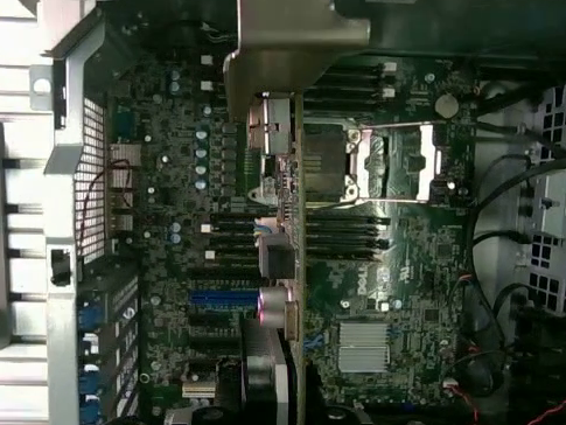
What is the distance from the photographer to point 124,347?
0.331 m

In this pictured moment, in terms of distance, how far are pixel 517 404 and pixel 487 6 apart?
29.6 cm

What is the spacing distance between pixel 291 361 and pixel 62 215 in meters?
0.163

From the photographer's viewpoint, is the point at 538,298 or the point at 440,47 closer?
the point at 440,47

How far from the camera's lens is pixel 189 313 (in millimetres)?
390

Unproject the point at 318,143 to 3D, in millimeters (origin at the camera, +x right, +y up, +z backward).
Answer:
(29, 58, -393)

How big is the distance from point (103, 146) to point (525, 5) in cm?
28.6

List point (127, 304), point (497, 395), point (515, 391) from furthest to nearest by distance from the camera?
point (497, 395) > point (515, 391) > point (127, 304)

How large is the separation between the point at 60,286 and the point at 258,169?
7.82 inches

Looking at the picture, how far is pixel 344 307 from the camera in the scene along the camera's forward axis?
1.322 feet

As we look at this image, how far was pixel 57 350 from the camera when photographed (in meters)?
0.234

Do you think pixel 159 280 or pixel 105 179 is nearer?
pixel 105 179

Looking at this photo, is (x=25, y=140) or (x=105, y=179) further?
(x=25, y=140)

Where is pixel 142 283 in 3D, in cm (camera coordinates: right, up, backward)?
(-12.1, -6.1, -38.6)

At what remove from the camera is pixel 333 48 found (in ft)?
0.326

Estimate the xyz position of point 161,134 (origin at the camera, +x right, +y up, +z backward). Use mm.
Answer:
(-101, 65, -381)

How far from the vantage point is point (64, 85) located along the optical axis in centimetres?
24.5

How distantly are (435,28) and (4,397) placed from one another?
0.473 metres

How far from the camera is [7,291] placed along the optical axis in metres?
0.388

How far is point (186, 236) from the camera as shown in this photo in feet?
1.268

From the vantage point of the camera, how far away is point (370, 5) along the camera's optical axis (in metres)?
0.294

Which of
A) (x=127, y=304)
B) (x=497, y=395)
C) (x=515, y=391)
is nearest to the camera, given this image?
(x=127, y=304)

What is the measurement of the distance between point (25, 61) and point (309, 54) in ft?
1.224
